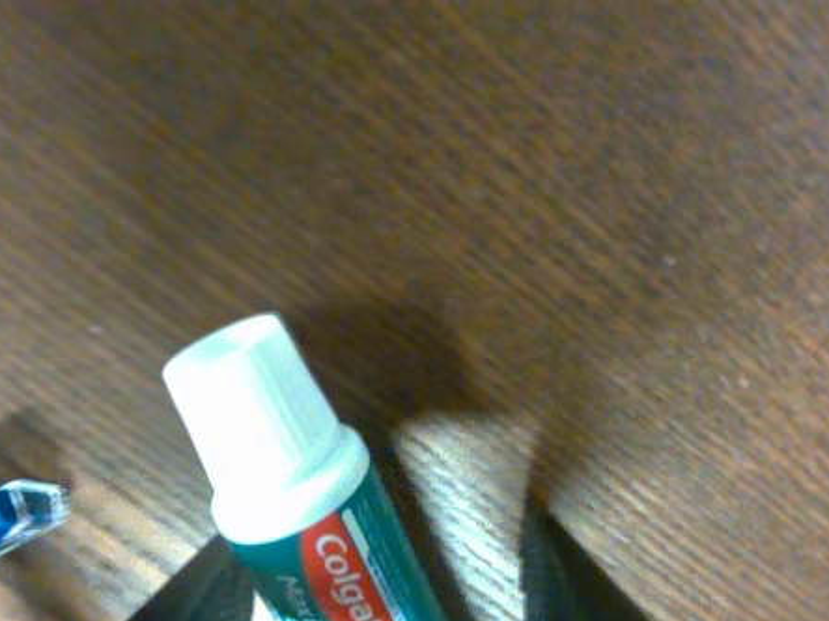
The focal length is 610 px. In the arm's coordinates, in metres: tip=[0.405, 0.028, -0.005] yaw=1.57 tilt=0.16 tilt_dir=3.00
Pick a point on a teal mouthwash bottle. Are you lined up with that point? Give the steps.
Teal mouthwash bottle: pixel (305, 519)
Spot straight below the gripper: (363, 555)
Offset right in the image ~ -0.007 m
Offset up in the image ~ 0.017 m
Image right, in the arm's axes = (cos(yaw), sin(yaw)) = (cos(1.57), sin(1.57)) = (0.001, 1.000)
Image up, in the arm's axes = (-sin(yaw), cos(yaw)) = (-1.000, 0.001)
Move = offset right * image right + offset up * image up = -0.007 * (0.001, 1.000) + 0.017 * (-1.000, 0.001) = (-0.017, -0.007) m
Goal = tip + move = (0.405, 0.028) + (-0.017, -0.007) = (0.388, 0.021) m
Length of the move = sqrt((-0.017)**2 + (-0.007)**2) = 0.018 m
Lined up (within 0.02 m)? 0.018 < 0.02, so yes
